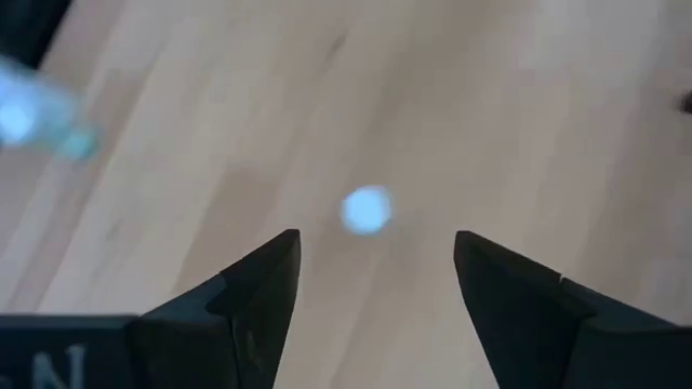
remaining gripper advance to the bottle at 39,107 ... 6.4in
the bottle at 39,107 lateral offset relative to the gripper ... left by 9.4in
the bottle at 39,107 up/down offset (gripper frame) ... up by 1.0in
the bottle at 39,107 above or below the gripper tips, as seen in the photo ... above
